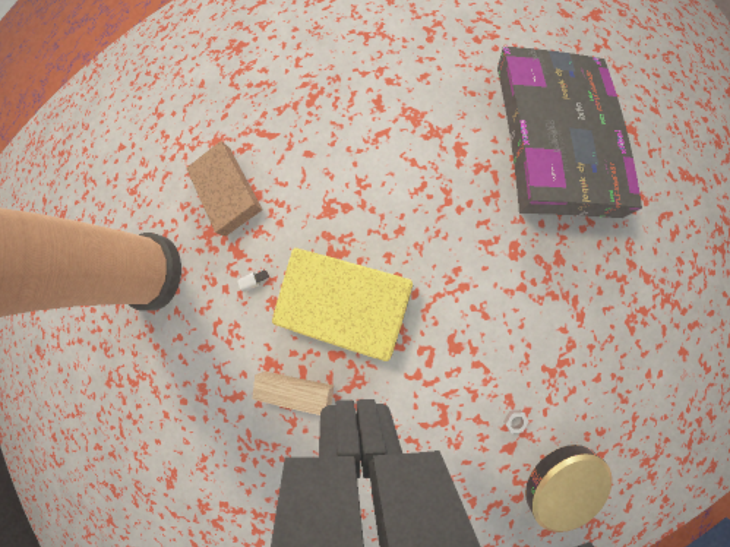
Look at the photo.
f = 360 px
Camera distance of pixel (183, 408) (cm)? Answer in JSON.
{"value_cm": 35}

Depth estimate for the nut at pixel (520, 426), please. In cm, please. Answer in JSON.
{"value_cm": 30}

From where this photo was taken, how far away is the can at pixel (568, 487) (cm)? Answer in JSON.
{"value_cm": 25}

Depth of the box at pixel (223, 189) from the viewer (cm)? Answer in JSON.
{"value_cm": 34}

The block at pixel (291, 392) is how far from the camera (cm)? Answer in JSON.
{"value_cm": 31}

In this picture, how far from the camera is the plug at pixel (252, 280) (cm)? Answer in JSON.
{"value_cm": 34}

